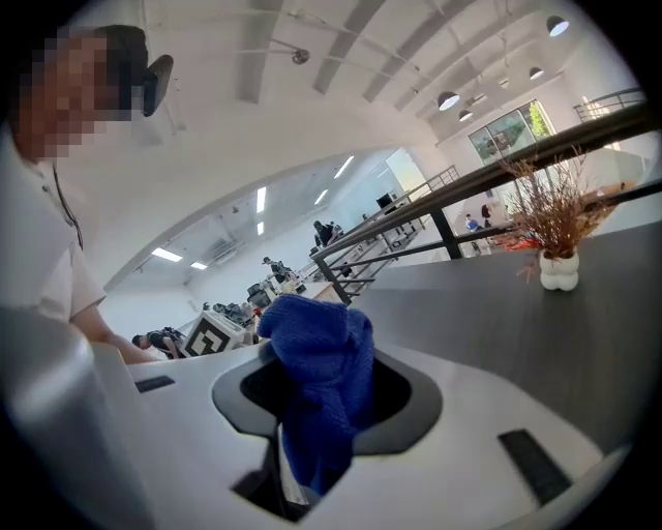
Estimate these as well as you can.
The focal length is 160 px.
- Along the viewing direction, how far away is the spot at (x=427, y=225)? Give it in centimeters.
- Roughly 334.4 centimeters
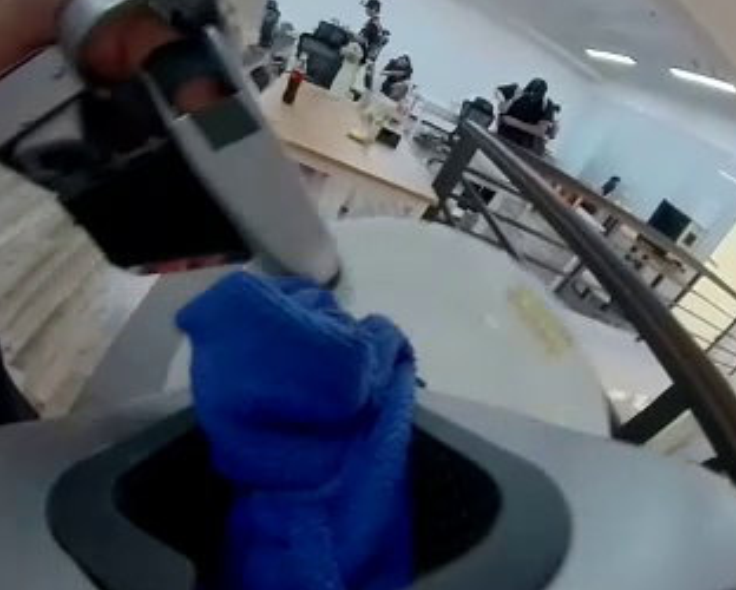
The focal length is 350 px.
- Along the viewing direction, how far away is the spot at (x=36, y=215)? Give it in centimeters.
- Roughly 140.5 centimeters
